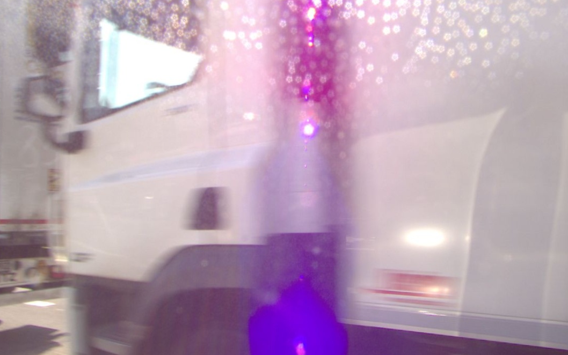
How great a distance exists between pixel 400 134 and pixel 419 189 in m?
0.18

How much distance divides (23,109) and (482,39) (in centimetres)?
199

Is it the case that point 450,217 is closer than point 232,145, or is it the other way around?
point 450,217

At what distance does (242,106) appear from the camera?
2.26 meters

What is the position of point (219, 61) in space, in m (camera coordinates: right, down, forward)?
(-0.28, -0.49, 2.34)

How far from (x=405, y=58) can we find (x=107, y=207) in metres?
1.70

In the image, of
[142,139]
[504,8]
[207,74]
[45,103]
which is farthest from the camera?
[45,103]

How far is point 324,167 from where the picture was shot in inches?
88.2

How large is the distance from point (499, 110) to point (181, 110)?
1427 millimetres

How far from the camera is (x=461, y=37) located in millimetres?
1509

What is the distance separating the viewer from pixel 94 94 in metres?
2.75

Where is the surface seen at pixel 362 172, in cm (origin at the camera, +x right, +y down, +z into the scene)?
(30, -2, 205)

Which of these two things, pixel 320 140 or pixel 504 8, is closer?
pixel 504 8

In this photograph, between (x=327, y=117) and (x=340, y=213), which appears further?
(x=340, y=213)

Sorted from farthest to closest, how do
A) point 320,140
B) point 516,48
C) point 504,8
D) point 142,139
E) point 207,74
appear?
point 142,139 → point 207,74 → point 320,140 → point 504,8 → point 516,48

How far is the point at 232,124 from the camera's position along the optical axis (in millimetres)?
2303

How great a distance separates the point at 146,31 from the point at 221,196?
0.71 meters

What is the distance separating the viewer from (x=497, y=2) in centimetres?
158

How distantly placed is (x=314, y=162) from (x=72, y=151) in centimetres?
136

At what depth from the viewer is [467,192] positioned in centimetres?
147

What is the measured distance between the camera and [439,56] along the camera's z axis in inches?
65.5

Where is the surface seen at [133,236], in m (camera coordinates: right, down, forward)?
(-0.70, 0.27, 2.48)

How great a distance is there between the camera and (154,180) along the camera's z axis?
7.98 ft
